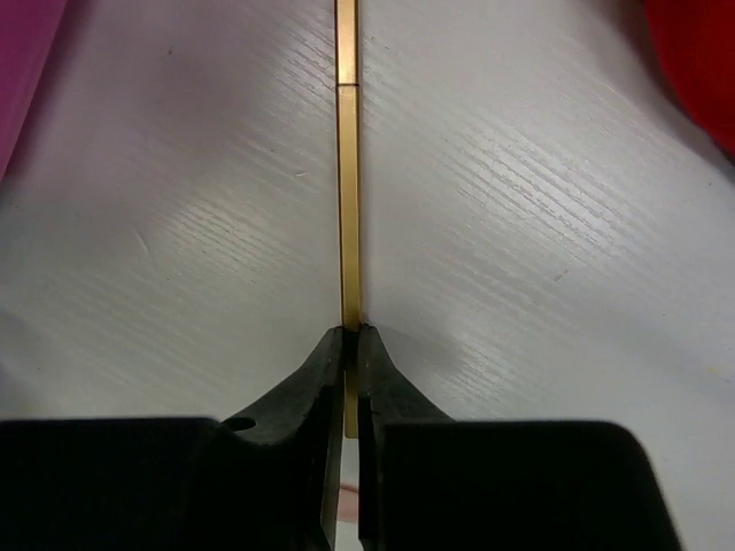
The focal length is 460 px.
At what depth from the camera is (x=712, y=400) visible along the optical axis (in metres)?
0.149

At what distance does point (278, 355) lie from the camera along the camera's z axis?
152 mm

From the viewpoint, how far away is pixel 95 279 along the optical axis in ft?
0.481

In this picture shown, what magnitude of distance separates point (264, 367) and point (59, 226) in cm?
7.9

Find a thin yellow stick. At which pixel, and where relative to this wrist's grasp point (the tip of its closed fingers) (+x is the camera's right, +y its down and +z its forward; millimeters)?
(349, 171), offset (-1, -50, -17)

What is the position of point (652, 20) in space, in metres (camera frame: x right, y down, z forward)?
(0.066, -0.061, 0.105)

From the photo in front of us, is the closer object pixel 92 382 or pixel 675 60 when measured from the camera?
pixel 675 60

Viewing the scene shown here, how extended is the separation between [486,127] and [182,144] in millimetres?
88

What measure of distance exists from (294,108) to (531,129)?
0.067 meters

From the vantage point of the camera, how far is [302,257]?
0.464 feet

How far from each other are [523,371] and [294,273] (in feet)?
0.266

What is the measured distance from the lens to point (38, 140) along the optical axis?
5.28 inches

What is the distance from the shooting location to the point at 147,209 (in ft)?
0.456

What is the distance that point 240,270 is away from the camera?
14.3 cm

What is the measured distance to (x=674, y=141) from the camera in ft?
0.416

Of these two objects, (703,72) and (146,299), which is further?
(146,299)

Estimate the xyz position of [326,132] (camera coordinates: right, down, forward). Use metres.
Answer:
(-0.012, -0.042, 0.130)
